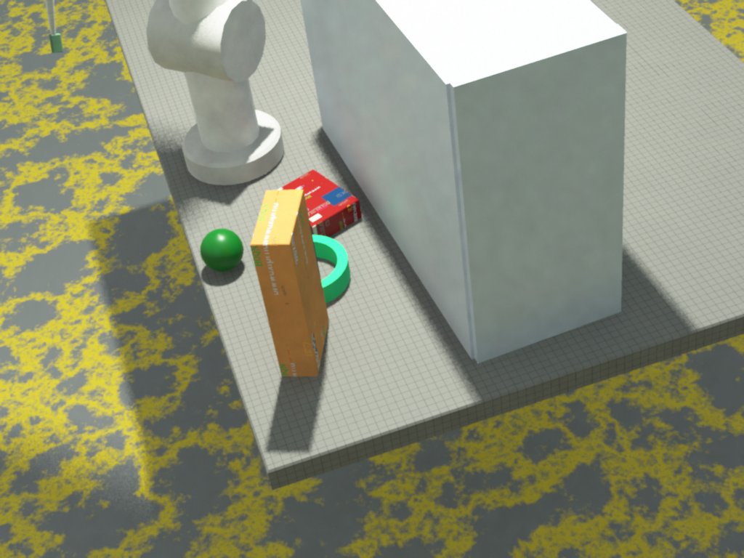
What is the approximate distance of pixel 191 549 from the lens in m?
2.00

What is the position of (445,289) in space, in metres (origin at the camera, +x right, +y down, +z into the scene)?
(0.076, 0.011, 1.283)

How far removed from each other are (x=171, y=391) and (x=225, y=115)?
2.905 ft

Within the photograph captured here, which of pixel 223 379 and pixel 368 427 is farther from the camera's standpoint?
pixel 223 379

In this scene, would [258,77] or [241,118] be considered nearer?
[241,118]

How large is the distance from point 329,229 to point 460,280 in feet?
0.89

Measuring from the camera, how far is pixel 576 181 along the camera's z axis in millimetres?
1163

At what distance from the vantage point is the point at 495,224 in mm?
1159

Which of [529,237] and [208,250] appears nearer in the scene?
[529,237]

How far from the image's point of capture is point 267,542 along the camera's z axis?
1988 mm

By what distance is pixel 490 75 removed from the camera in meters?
1.05

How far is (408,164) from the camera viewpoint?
125.8cm

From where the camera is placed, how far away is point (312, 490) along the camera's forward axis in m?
2.06

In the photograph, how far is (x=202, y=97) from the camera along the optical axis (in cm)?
149.3

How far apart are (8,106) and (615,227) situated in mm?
2228

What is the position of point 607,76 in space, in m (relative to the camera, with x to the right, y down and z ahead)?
(0.210, -0.180, 1.099)

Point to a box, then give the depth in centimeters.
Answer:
(326,203), 145.1 centimeters

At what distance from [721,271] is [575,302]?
0.592 feet
